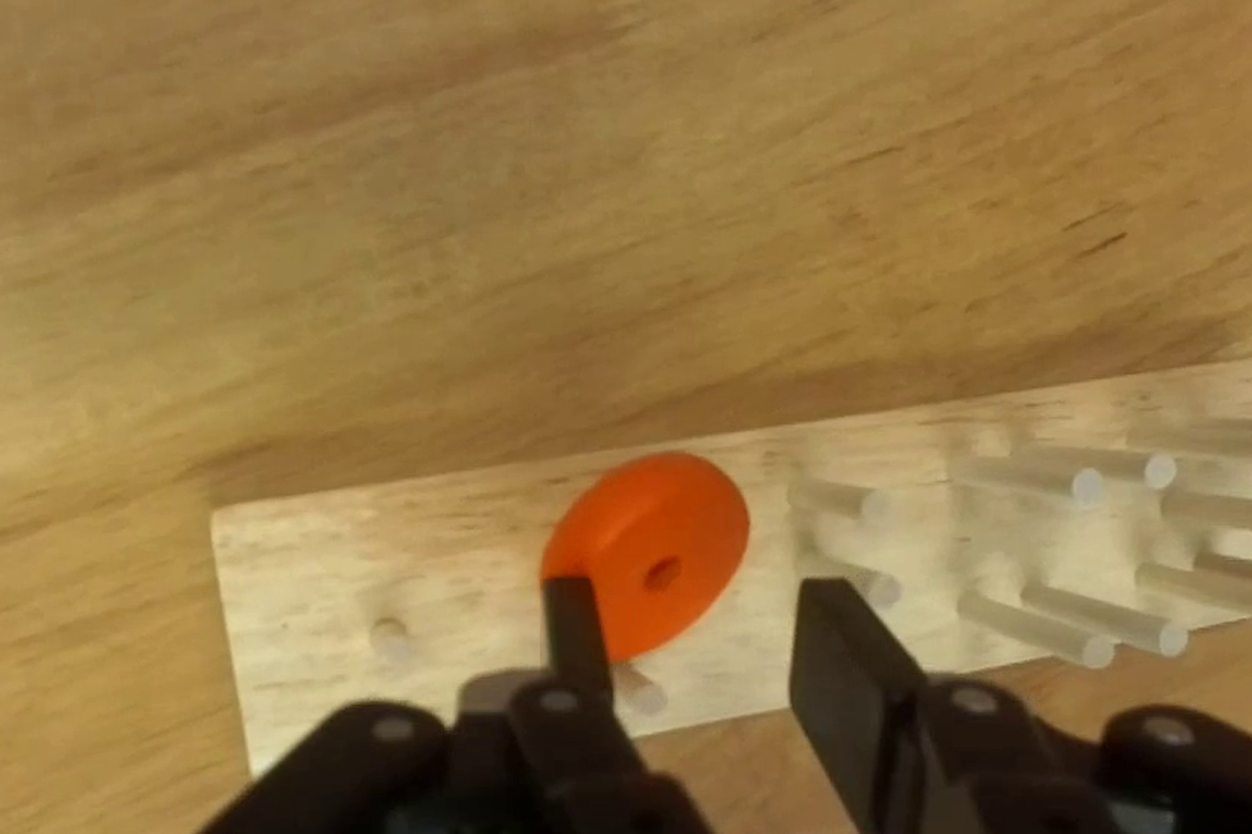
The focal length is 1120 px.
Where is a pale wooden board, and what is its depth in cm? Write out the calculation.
Pixel: (413, 550)
Endpoints: (743, 432), (783, 704)
Size in the image = sqrt((783 - 743)**2 + (704 - 432)**2) = 275 px
True size ~ 5.3 cm
Distance = focal length * true size / size in the image = 1120 * 5.3 / 275 = 21.6 cm
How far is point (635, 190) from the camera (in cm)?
20.8
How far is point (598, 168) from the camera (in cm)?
20.6
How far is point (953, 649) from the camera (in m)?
0.216
